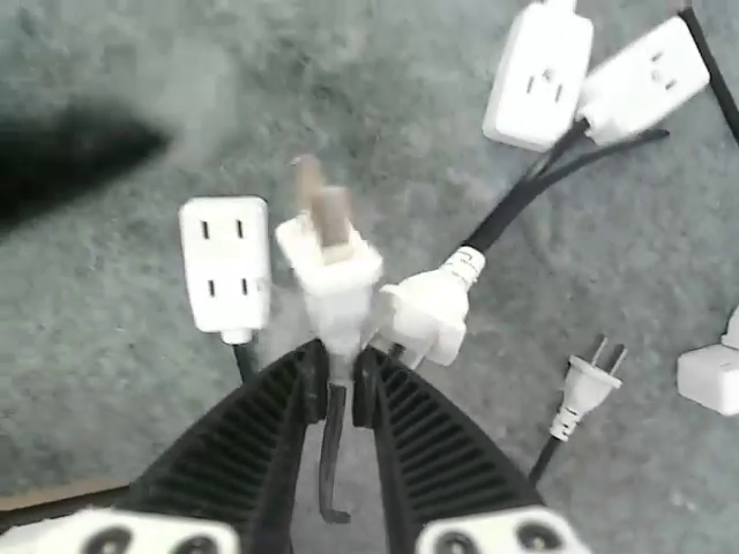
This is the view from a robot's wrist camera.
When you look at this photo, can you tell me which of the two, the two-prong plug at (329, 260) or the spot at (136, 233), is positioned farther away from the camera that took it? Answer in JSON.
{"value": "spot at (136, 233)"}
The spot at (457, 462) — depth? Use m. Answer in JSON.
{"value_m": 0.095}
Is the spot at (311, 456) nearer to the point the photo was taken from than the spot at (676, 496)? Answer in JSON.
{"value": true}
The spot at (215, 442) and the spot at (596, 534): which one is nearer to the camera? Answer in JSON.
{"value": "spot at (215, 442)"}
